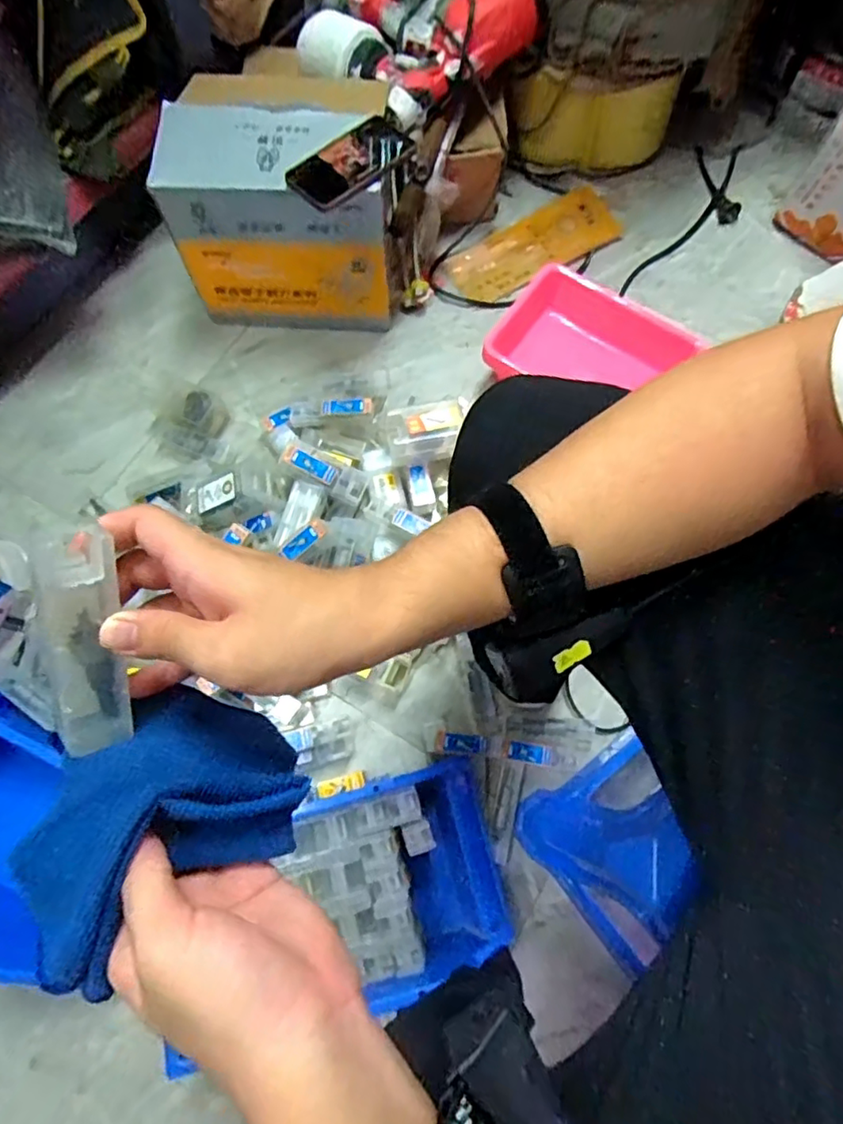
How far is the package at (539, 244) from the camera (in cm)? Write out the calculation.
Edge pixels: (442, 287), (603, 199)
Physical span ≈ 31.8 cm
Apparent span = √((603 - 442)² + (287 - 199)²) = 183 px
Focal length ≈ 590 px
Distance from the camera = focal length · physical span / apparent span = 590 · 31.8 / 183 = 102.5 cm
